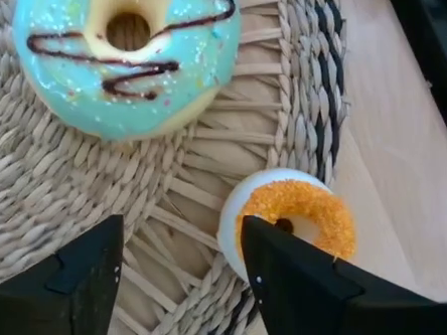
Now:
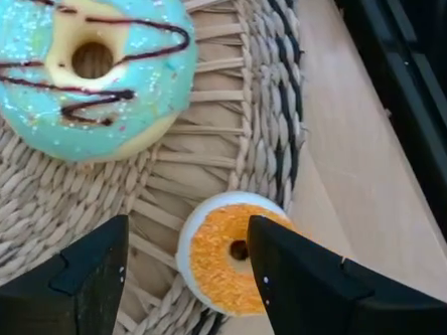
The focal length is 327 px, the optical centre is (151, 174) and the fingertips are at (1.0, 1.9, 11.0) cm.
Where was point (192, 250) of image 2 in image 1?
[238, 228]
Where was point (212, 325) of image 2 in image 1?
[253, 304]
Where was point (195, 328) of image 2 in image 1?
[236, 307]
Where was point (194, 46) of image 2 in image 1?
[238, 14]
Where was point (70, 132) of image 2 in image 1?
[113, 107]
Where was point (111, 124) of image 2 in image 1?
[155, 98]
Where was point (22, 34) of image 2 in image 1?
[58, 2]
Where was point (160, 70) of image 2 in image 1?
[206, 40]
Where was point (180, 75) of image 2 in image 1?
[226, 45]
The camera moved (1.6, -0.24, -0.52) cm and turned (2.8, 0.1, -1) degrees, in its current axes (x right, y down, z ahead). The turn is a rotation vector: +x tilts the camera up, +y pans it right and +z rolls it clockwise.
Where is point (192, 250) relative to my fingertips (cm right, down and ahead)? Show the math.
In image 1: (238, 228)
Lens distortion: small
Without the rotation = (238, 228) rotated by (-2.8, -0.1, 1) degrees = (237, 246)
Shift in x = 237 - 192 = 45 px
Pixels from centre = 237 - 151 = 86 px
Depth = (focal length × move right - pixels from centre × move ahead) / shift = (327 × 1.6 - 86 × (-0.52)) / 45 = (523.2 - (-44.72)) / 45 = 567.92 / 45 = 12.6 cm
Right of the camera = (x - centre x) × depth / focal length = (192 - 151) × 12.6 / 327 = 1.6 cm
Down from the camera = (y - centre y) × depth / focal length = (250 - 174) × 12.6 / 327 = 2.9 cm
Offset = (right, down, depth) - fingertips = (1.6, 2.9, 12.6) - (1.0, 1.9, 11.0) = (0.6, 1.0, 1.6) cm
Between the fingers? maybe
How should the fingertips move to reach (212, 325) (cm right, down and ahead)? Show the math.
In image 1: (253, 304)
Lens distortion: small
Without the rotation = (253, 304) rotated by (-2.8, -0.1, 1) degrees = (252, 325)
Shift in x = 252 - 212 = 40 px
Pixels from centre = 252 - 151 = 101 px
Depth = (focal length × move right - pixels from centre × move ahead) / shift = (327 × 1.6 - 101 × (-0.52)) / 40 = (523.2 - (-52.52)) / 40 = 575.72 / 40 = 14.4 cm
Right of the camera = (x - centre x) × depth / focal length = (212 - 151) × 14.4 / 327 = 2.7 cm
Down from the camera = (y - centre y) × depth / focal length = (325 - 174) × 14.4 / 327 = 6.6 cm
Offset = (right, down, depth) - fingertips = (2.7, 6.6, 14.4) - (1.0, 1.9, 11.0) = (1.7, 4.7, 3.4) cm
Between the fingers? no
